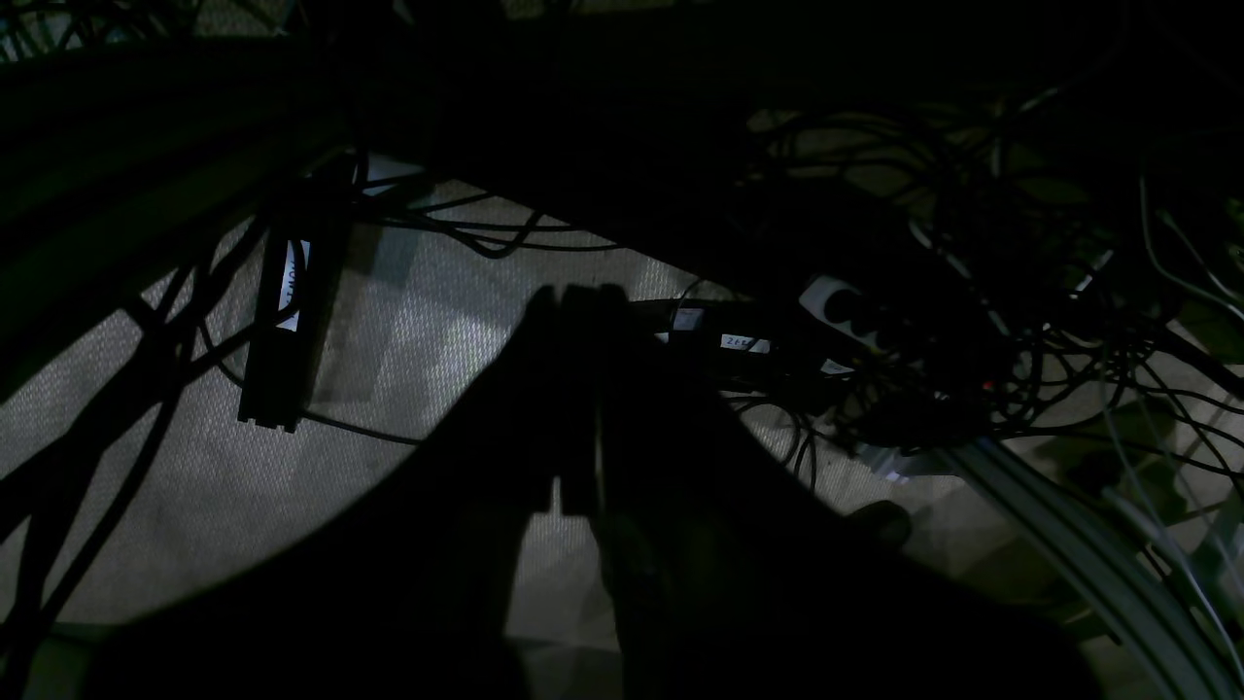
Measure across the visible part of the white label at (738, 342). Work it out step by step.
Physical size: about 6.3 cm
Edge pixels: (721, 340), (769, 347)
Size in the image = sqrt((769 - 721)^2 + (347 - 340)^2) = 49 px
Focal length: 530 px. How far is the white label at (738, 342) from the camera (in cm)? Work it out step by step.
Depth = focal length * physical size / size in the image = 530 * 6.3 / 49 = 68.1 cm
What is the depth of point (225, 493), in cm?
57.0
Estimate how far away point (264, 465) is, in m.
0.565
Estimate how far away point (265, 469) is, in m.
0.568
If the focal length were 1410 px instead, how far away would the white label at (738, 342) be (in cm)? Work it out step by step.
Depth = focal length * physical size / size in the image = 1410 * 6.3 / 49 = 181.3 cm
